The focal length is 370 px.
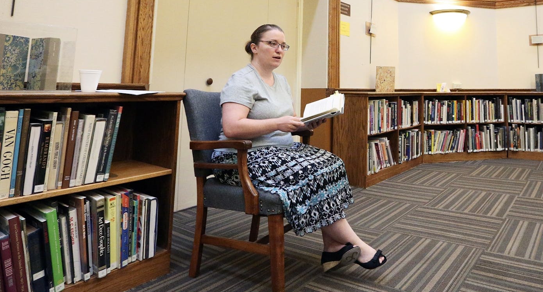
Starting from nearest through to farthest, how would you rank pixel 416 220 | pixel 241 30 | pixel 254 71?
pixel 254 71 → pixel 416 220 → pixel 241 30

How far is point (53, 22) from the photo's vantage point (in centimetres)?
172

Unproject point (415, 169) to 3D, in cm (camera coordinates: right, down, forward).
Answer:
(169, 28, 432)

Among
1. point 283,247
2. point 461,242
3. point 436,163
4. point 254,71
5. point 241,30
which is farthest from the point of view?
point 436,163

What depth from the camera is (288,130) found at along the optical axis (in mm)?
1534

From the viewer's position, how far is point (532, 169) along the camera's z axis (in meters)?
4.23

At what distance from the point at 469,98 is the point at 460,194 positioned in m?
2.50

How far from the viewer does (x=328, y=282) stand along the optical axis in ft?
5.40

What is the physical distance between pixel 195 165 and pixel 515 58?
17.8 ft

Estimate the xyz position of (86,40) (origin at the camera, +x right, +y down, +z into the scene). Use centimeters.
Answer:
(-93, -53, 185)

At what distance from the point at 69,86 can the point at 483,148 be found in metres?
5.09

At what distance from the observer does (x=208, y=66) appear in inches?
109

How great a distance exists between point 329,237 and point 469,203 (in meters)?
1.78

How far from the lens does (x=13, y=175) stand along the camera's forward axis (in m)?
1.19

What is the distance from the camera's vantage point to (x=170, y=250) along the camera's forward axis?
5.58ft

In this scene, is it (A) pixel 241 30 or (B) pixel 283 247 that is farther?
(A) pixel 241 30

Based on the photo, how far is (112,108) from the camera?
1.52 metres

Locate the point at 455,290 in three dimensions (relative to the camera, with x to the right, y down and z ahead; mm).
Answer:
(784, 616, 1566)

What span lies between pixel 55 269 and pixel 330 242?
1111 mm

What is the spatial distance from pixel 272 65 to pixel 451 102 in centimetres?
392

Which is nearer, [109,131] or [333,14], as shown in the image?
[109,131]

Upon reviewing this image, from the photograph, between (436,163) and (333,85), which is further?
(436,163)

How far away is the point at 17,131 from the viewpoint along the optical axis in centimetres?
118
